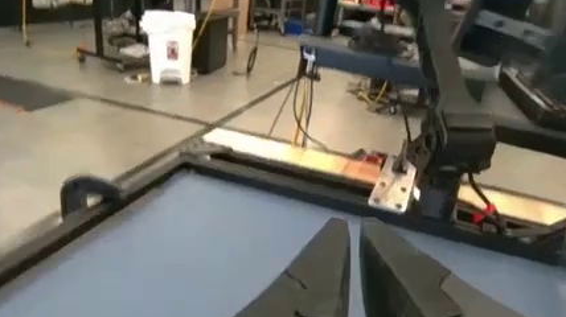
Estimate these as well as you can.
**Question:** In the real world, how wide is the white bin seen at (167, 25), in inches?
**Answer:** 14.1 inches

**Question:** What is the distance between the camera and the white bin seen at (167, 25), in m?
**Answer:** 3.681 metres

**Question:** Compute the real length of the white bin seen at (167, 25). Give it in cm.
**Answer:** 61.3 centimetres

